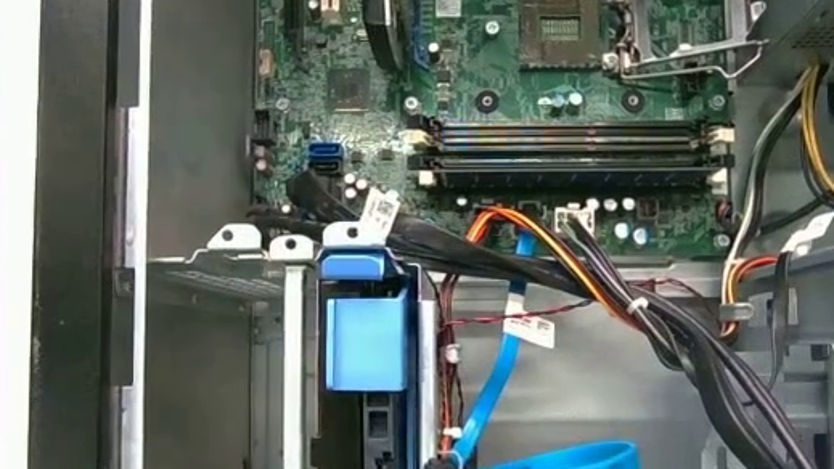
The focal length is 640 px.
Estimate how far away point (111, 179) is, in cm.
17.0
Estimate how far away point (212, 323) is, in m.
0.281
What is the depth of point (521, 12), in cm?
32.8
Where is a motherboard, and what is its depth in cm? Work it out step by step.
Position in the image: (441, 55)
Edges: (256, 89), (728, 89)
Span in the image = 728 − 256 = 472 px
Actual span ≈ 24.3 cm
Distance = focal length × actual span ÷ span in the image = 640 × 24.3 ÷ 472 = 32.9 cm
